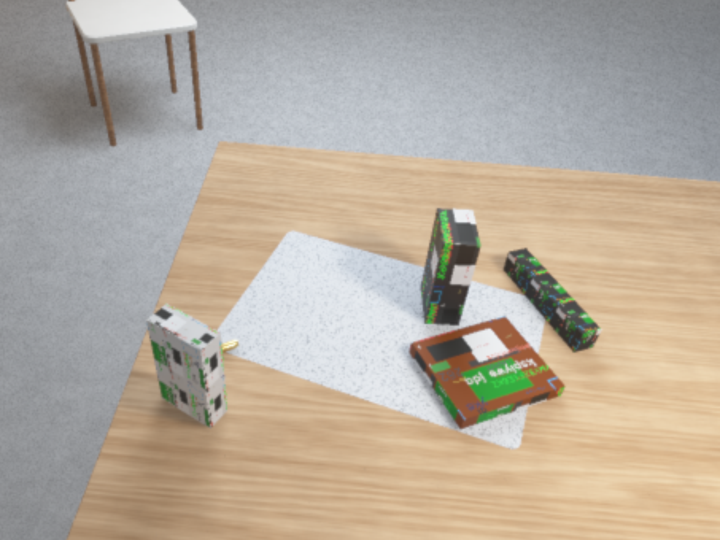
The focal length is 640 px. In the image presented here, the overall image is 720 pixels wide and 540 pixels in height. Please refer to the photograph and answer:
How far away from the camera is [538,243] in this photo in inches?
50.43

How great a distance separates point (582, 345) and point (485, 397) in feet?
0.720

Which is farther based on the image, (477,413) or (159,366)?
(477,413)

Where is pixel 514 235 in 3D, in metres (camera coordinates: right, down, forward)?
(0.302, -0.066, 1.294)

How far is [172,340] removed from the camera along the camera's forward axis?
31.61 inches

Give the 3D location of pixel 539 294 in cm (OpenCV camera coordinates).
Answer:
(30.5, 4.3, 111.9)

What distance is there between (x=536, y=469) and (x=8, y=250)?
1.921m

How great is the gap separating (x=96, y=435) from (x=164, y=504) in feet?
3.051

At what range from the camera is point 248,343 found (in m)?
1.013

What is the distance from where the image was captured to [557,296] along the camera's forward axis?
1.099 meters

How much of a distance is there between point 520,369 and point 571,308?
0.159m

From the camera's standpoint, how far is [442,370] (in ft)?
3.195

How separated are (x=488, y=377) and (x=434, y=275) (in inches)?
6.95

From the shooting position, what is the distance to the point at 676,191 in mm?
1469

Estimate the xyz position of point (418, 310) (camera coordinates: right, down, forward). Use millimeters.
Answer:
(100, 70, 1107)

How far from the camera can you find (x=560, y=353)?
1060 millimetres

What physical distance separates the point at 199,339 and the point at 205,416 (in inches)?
5.58

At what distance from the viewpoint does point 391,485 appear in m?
0.846

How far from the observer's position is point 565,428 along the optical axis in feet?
3.104
